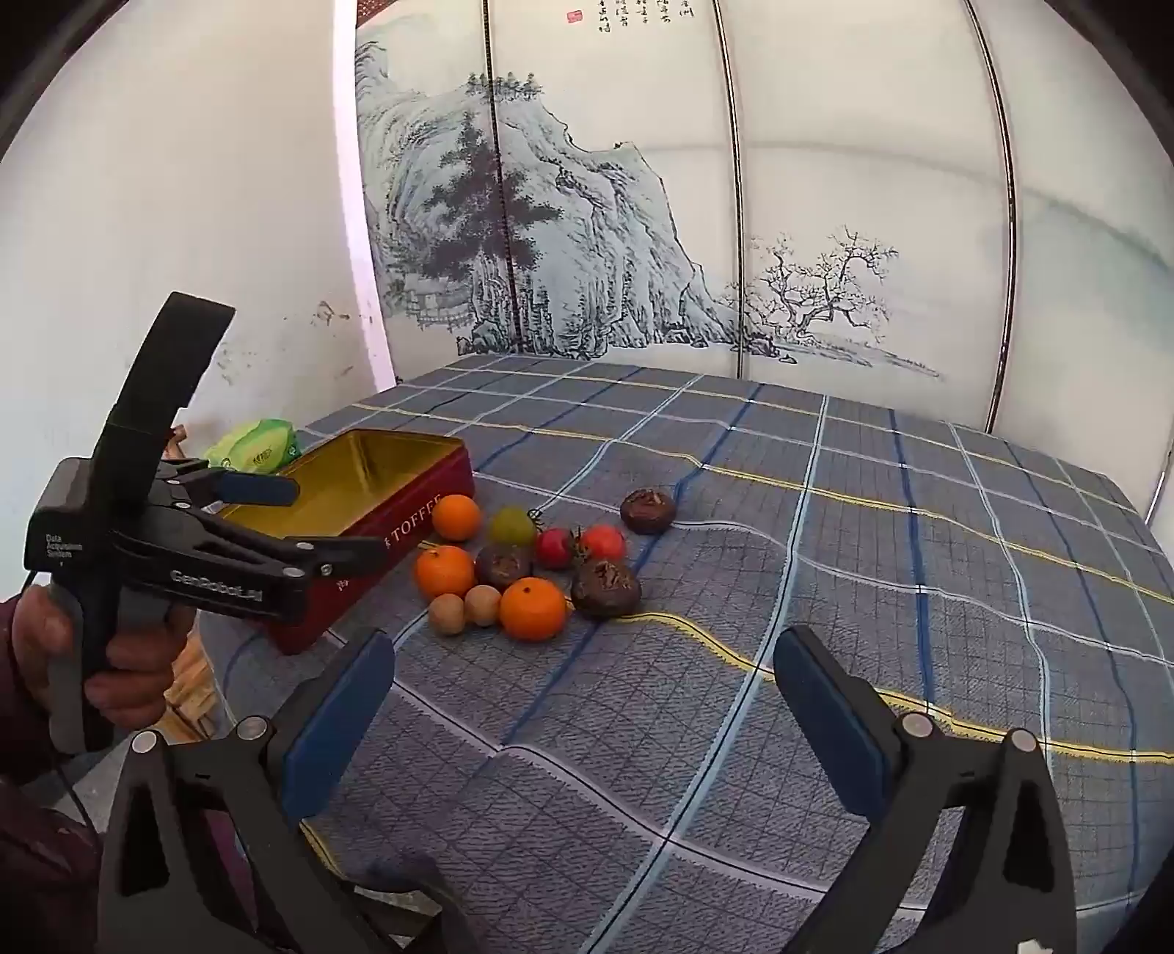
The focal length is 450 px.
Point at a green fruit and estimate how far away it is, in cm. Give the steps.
Position in the image: (515, 528)
Edge pixels: (491, 522), (537, 529)
Span in the image = sqrt((537 - 491)**2 + (529 - 522)**2) = 47 px
Actual span ~ 3.3 cm
Depth = focal length * actual span / span in the image = 450 * 3.3 / 47 = 31.6 cm
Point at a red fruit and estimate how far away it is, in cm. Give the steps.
Position in the image: (601, 541)
Edge pixels: (579, 543), (625, 543)
Span in the image = 625 - 579 = 46 px
Actual span ~ 3.1 cm
Depth = focal length * actual span / span in the image = 450 * 3.1 / 46 = 30.3 cm
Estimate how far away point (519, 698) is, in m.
0.221
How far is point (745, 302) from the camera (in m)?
0.730
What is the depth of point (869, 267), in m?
0.565
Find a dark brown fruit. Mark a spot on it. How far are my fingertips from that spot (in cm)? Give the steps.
Where the fingertips would meet: at (587, 623), depth ~ 12.9 cm
Dark brown fruit: at (605, 591), depth ~ 26.2 cm
Ahead = object depth - fingertip depth = 26.2 - 12.9 = 13.3 cm
Right of the fingertips ~ 1.2 cm
Down from the fingertips ~ 1.8 cm
Straight-line distance = sqrt(ahead**2 + right**2 + down**2) = sqrt(13.3**2 + 1.2**2 + 1.8**2) = 13.5 cm
